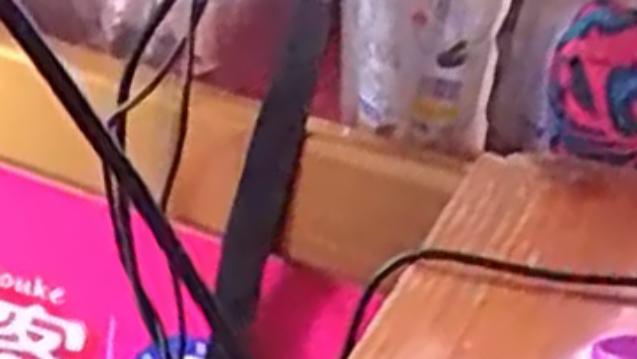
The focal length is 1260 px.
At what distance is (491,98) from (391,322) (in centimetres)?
20.6

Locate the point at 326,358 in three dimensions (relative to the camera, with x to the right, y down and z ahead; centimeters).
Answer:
(0.4, 8.5, 60.4)

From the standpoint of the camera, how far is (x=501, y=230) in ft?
1.59

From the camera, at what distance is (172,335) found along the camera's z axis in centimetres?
59.9

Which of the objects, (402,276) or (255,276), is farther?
(255,276)

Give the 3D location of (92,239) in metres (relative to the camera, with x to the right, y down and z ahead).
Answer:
(-0.125, 0.033, 0.698)

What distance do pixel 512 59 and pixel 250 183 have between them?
0.449 feet

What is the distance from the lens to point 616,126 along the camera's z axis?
502 millimetres

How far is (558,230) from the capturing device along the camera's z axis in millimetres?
489

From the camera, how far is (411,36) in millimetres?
588

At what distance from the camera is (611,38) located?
50.4 centimetres

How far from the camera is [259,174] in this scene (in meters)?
0.60

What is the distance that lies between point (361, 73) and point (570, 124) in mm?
130

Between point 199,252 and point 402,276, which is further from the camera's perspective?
point 199,252

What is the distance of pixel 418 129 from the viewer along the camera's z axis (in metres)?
0.60

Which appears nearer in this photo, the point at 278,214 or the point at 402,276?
the point at 402,276

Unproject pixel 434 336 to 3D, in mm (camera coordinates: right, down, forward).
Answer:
(38, 51, 416)

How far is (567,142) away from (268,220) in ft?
0.50

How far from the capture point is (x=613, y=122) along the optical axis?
502 millimetres

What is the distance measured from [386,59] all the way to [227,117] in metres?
0.08

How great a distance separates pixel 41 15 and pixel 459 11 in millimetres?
249
